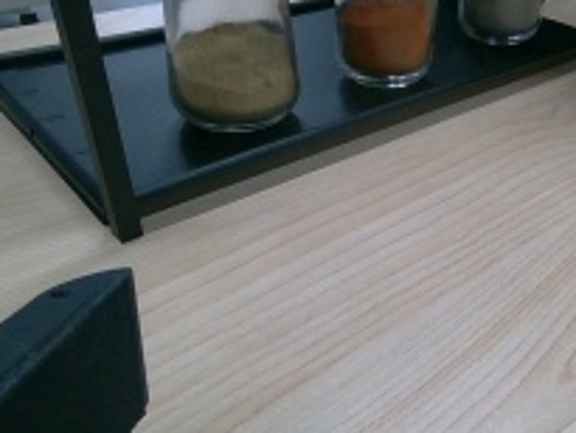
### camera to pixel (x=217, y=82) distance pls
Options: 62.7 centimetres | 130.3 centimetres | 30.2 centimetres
30.2 centimetres

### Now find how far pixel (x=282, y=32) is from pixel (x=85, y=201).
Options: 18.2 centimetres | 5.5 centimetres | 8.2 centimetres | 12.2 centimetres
12.2 centimetres

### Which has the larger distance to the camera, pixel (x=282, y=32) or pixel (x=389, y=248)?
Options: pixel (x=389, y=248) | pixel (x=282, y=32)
pixel (x=282, y=32)

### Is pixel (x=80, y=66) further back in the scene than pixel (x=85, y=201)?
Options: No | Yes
No

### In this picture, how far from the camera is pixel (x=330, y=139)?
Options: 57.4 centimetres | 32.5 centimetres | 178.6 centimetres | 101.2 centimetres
32.5 centimetres

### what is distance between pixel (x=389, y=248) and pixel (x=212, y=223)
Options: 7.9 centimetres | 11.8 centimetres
7.9 centimetres

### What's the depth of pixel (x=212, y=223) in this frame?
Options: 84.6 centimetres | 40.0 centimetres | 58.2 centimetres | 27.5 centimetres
27.5 centimetres

